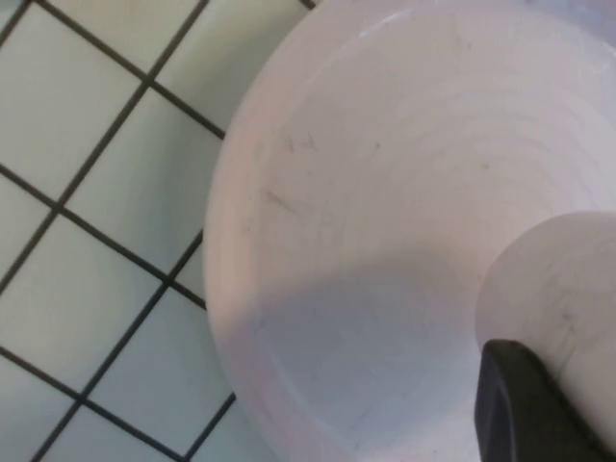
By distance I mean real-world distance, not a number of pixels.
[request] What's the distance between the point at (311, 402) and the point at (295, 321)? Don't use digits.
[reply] Three centimetres
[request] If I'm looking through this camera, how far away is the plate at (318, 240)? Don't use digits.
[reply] Nineteen centimetres
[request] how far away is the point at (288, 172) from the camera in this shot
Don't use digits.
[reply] Eighteen centimetres
